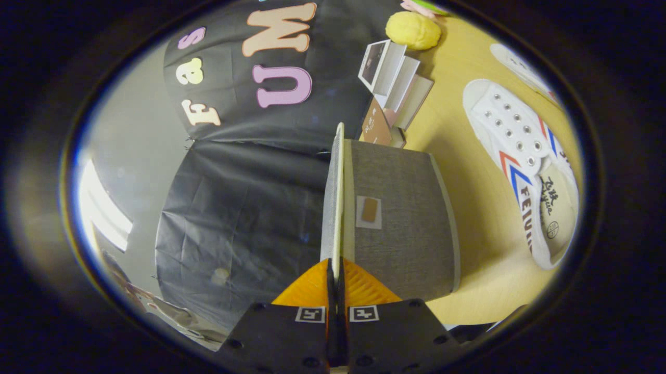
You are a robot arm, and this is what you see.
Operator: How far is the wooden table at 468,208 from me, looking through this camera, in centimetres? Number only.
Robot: 20
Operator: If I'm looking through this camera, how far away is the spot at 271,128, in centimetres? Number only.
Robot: 100
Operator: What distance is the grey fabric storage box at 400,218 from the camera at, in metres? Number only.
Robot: 0.20
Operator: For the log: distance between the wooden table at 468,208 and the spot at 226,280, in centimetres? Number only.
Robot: 114
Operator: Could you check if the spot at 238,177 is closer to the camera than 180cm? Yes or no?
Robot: Yes
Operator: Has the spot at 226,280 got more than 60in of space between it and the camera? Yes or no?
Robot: No
